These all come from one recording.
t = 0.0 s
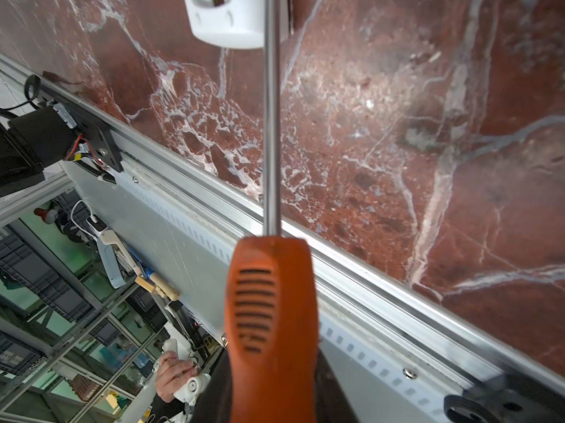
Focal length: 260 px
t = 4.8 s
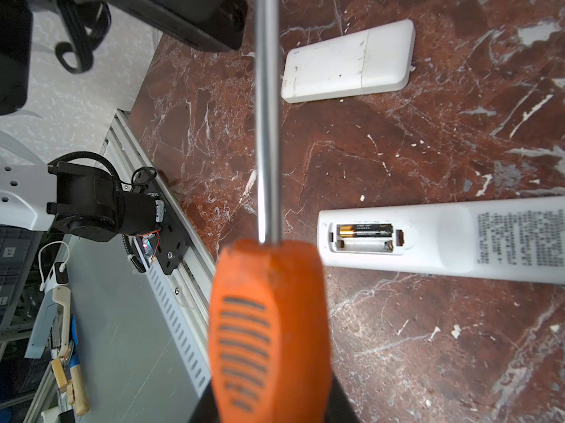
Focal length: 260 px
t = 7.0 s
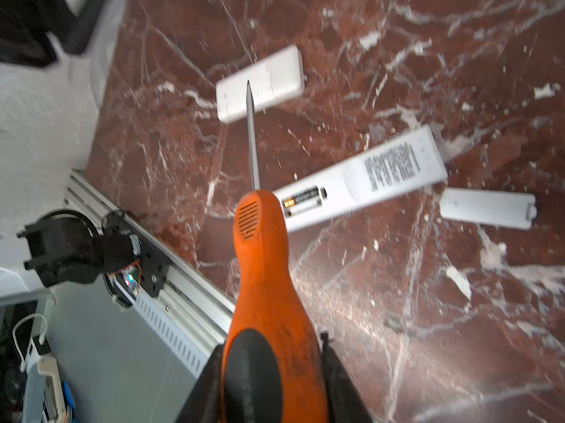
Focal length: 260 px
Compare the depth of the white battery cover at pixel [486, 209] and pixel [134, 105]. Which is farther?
Pixel [134, 105]
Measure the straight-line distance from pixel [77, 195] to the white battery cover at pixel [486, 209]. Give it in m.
Approximately 0.758 meters
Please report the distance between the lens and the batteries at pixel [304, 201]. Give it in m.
Approximately 0.299 meters
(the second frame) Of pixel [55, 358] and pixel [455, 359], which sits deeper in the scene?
Pixel [55, 358]
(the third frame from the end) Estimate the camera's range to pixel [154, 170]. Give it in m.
Approximately 0.303 meters
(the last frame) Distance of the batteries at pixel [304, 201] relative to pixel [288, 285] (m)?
Approximately 0.214 meters
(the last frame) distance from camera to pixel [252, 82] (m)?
Approximately 0.339 meters
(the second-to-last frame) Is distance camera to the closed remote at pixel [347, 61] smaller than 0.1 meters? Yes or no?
No
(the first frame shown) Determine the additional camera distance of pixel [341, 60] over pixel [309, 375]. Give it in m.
Approximately 0.051 meters
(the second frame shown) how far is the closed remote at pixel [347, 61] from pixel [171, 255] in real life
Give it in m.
Approximately 0.332 meters
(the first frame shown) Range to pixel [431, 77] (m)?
Approximately 0.099 meters
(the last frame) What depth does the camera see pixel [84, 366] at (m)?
Approximately 0.547 meters
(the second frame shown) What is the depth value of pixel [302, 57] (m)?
Approximately 0.281 meters
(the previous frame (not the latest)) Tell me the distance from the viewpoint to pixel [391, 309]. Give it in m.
Approximately 0.226 meters
